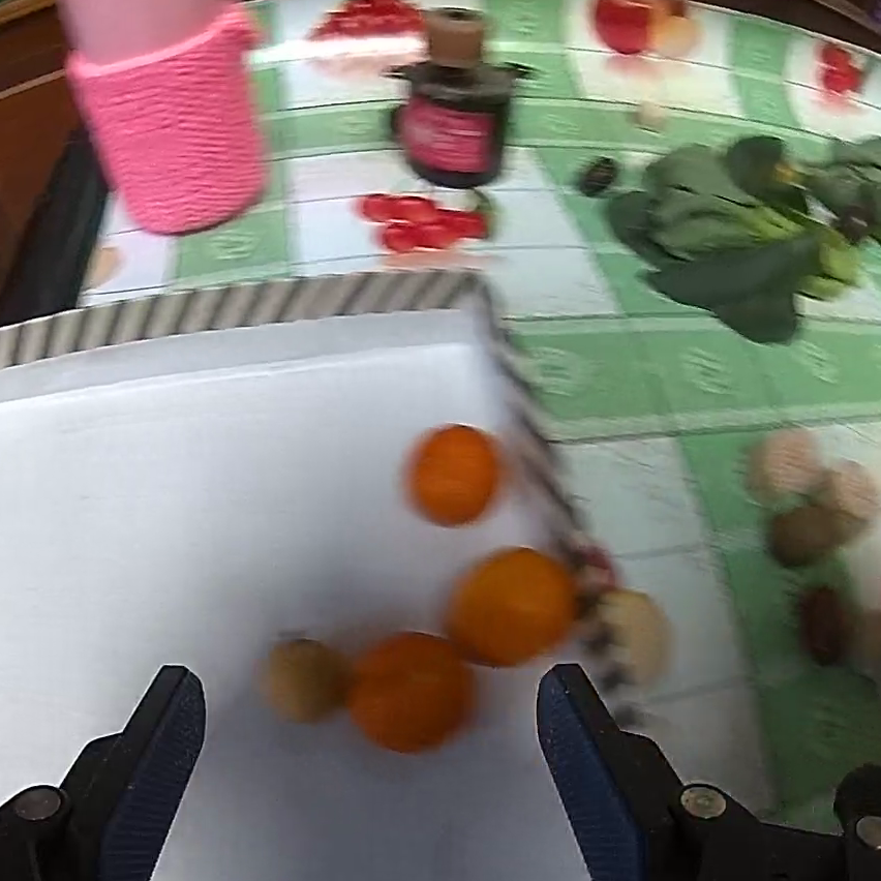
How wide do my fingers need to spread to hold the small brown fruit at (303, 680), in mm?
23mm wide.

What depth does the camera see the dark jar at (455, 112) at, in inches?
9.9in.

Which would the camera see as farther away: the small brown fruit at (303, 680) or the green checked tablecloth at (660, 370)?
The green checked tablecloth is further away.

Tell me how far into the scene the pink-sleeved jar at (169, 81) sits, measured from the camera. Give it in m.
About 0.204m from the camera.

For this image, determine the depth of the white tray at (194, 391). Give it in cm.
Roughly 22.2cm from the viewpoint.

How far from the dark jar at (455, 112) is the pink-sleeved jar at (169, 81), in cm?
It's about 13.0cm.

